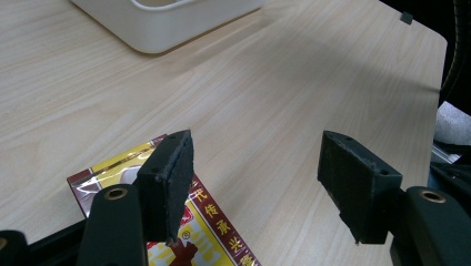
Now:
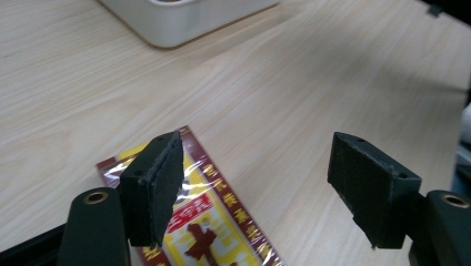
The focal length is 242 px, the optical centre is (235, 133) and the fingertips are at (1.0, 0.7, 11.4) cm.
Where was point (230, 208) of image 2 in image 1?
[212, 220]
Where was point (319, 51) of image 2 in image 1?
[300, 55]
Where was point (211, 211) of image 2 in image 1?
[192, 224]
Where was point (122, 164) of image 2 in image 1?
[97, 177]
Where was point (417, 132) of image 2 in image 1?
[395, 132]
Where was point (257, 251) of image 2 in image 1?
[240, 263]
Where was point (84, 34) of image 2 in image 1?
[56, 39]
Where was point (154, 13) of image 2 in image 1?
[139, 18]
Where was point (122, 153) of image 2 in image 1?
[97, 165]
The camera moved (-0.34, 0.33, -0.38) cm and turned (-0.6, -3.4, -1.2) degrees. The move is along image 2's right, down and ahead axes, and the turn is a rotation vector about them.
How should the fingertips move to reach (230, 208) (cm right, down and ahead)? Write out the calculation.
Match in image 1: (212, 220)
Lens distortion: small
Corrected for the turn = (212, 220) rotated by (0.6, 3.4, 1.2) degrees = (225, 216)
Shift in y = 216 − 208 = 8 px, too small to triangulate
Depth ≈ 13.7 cm
Right of the camera = (x − centre x) × depth ÷ focal length = (230 − 235) × 13.7 ÷ 242 = -0.3 cm
Down from the camera = (y − centre y) × depth ÷ focal length = (208 − 133) × 13.7 ÷ 242 = 4.2 cm
Offset = (right, down, depth) − fingertips = (-0.3, 4.2, 13.7) − (1.0, 0.7, 11.4) = (-1.3, 3.5, 2.3) cm
Would closing now pinch that exact spot? no
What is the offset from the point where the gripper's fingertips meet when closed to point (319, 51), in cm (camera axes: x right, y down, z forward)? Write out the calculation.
Match in image 1: (300, 55)
Lens distortion: small
Corrected for the turn = (300, 55) rotated by (0.6, 3.4, 1.2) degrees = (318, 52)
Shift in x = 318 − 319 = -1 px, too small to triangulate
Depth ≈ 28.6 cm
Right of the camera = (x − centre x) × depth ÷ focal length = (319 − 235) × 28.6 ÷ 242 = 9.9 cm
Down from the camera = (y − centre y) × depth ÷ focal length = (51 − 133) × 28.6 ÷ 242 = -9.7 cm
Offset = (right, down, depth) − fingertips = (9.9, -9.7, 28.6) − (1.0, 0.7, 11.4) = (8.9, -10.4, 17.2) cm
Would closing now pinch that exact spot? no
